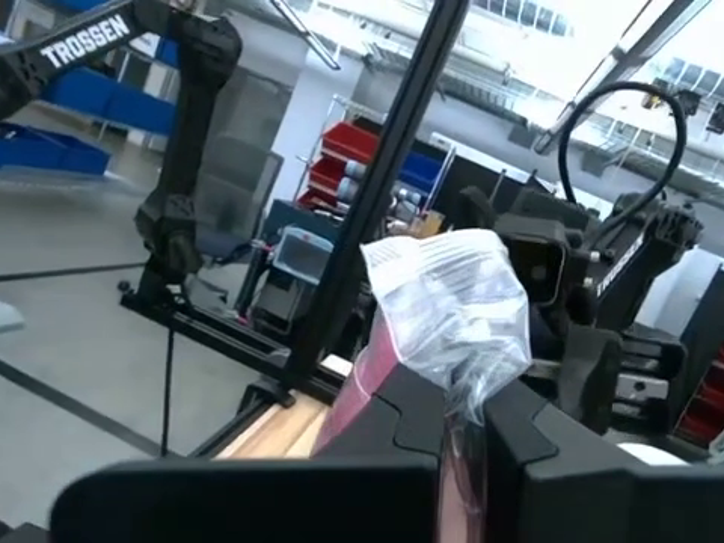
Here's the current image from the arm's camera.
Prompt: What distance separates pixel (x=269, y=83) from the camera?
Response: roughly 4.56 m

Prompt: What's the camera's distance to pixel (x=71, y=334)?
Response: roughly 2.26 m

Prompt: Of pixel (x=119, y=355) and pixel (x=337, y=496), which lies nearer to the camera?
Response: pixel (x=337, y=496)

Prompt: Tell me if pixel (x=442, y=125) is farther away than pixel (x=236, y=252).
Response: yes

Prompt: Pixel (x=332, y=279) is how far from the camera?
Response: roughly 0.63 m

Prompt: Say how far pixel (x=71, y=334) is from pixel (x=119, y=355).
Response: roughly 0.24 m

